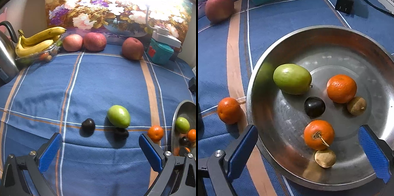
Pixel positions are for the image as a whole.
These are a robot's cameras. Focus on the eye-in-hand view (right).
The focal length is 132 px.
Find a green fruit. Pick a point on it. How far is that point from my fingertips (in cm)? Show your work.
Where the fingertips would meet: pixel (308, 125), depth ≈ 12.9 cm
Green fruit: pixel (292, 78), depth ≈ 15.5 cm
Forward = object depth - fingertip depth = 15.5 - 12.9 = 2.6 cm
Right of the fingertips ≈ -1.9 cm
Down from the fingertips ≈ -4.9 cm
Straight-line distance = √(forward² + right² + down²) = √(2.6² + (-1.9)² + (-4.9)²) = 5.9 cm
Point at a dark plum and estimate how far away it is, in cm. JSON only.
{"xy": [314, 106], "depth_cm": 16.0}
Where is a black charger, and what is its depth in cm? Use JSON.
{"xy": [345, 1], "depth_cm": 23.1}
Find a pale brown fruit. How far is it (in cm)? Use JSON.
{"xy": [325, 157], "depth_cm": 13.8}
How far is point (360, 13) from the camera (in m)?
0.264
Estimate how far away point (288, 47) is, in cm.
18.8
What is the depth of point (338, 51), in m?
0.211
